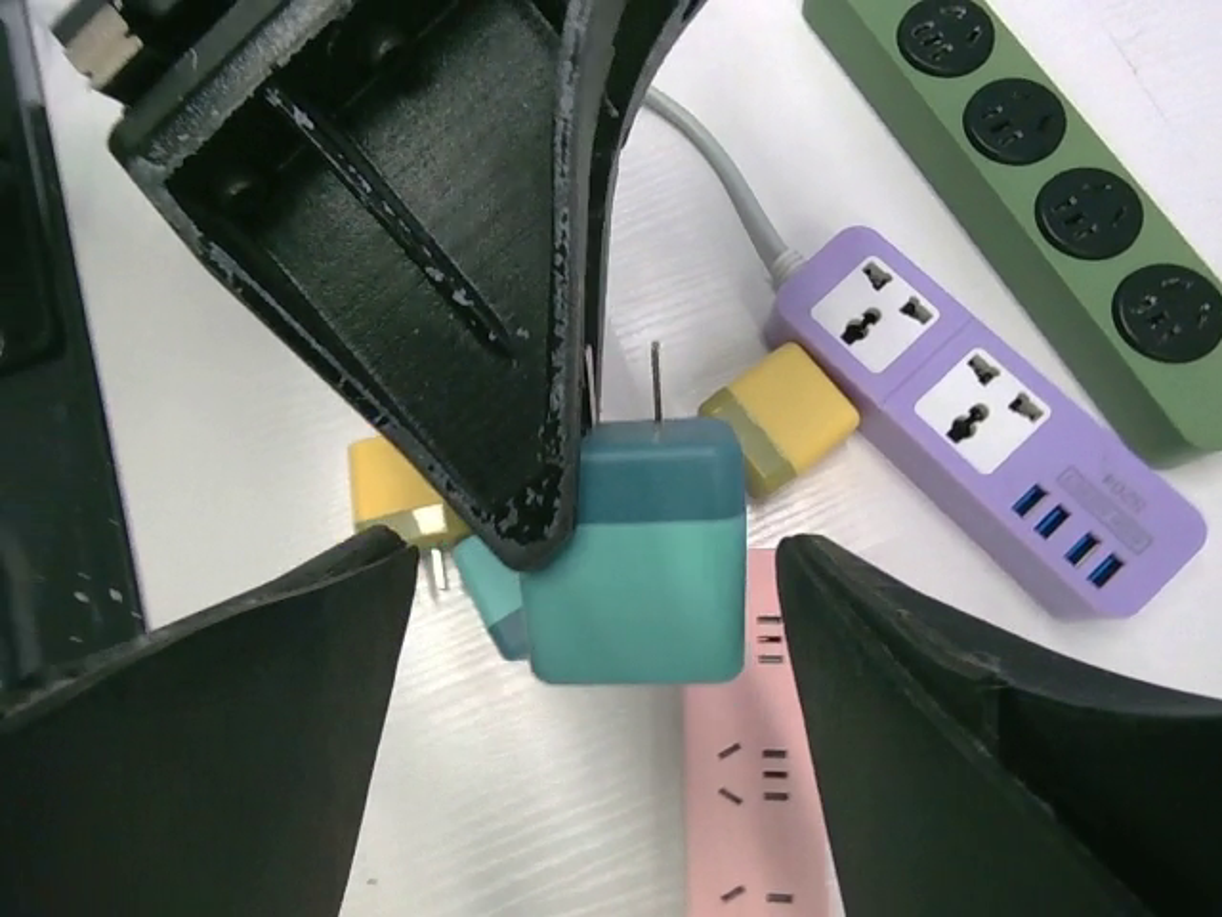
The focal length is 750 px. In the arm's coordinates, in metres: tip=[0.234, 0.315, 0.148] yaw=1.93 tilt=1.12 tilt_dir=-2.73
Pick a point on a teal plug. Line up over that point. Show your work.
Teal plug: pixel (638, 602)
Going straight down, the gripper lands at: (593, 546)
Offset right in the image ≈ 0.010 m
Offset up in the image ≈ -0.011 m
Image right, in the arm's axes = (cos(yaw), sin(yaw)) = (cos(1.93), sin(1.93)) = (-0.352, 0.936)
Image up, in the arm's axes = (-sin(yaw), cos(yaw)) = (-0.936, -0.352)
Move = offset right * image right + offset up * image up = 0.010 * (-0.352, 0.936) + (-0.011) * (-0.936, -0.352) = (0.007, 0.013) m
New position = tip + move = (0.234, 0.315) + (0.007, 0.013) = (0.241, 0.328) m
Distance to move = sqrt(0.007^2 + 0.013^2) = 0.015 m
Already lined up (within 0.02 m)? 0.015 < 0.02, so yes
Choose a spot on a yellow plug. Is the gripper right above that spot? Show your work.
Yellow plug: pixel (787, 411)
Going straight down, the gripper lands at: (593, 546)
Offset right in the image ≈ 0.055 m
Offset up in the image ≈ 0.061 m
Image right, in the arm's axes = (cos(yaw), sin(yaw)) = (cos(1.93), sin(1.93)) = (-0.352, 0.936)
Image up, in the arm's axes = (-sin(yaw), cos(yaw)) = (-0.936, -0.352)
Move = offset right * image right + offset up * image up = 0.055 * (-0.352, 0.936) + 0.061 * (-0.936, -0.352) = (-0.076, 0.030) m
New position = tip + move = (0.234, 0.315) + (-0.076, 0.030) = (0.158, 0.345) m
Distance to move = sqrt((-0.076)^2 + 0.030^2) = 0.082 m
Lined up (within 0.02 m)? 0.082 >= 0.02, so no
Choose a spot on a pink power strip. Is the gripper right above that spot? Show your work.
Pink power strip: pixel (757, 839)
Going straight down, the gripper lands at: (593, 546)
Offset right in the image ≈ 0.039 m
Offset up in the image ≈ -0.079 m
Image right, in the arm's axes = (cos(yaw), sin(yaw)) = (cos(1.93), sin(1.93)) = (-0.352, 0.936)
Image up, in the arm's axes = (-sin(yaw), cos(yaw)) = (-0.936, -0.352)
Move = offset right * image right + offset up * image up = 0.039 * (-0.352, 0.936) + (-0.079) * (-0.936, -0.352) = (0.060, 0.064) m
New position = tip + move = (0.234, 0.315) + (0.060, 0.064) = (0.294, 0.379) m
Distance to move = sqrt(0.060^2 + 0.064^2) = 0.088 m
Lined up (within 0.02 m)? 0.088 >= 0.02, so no
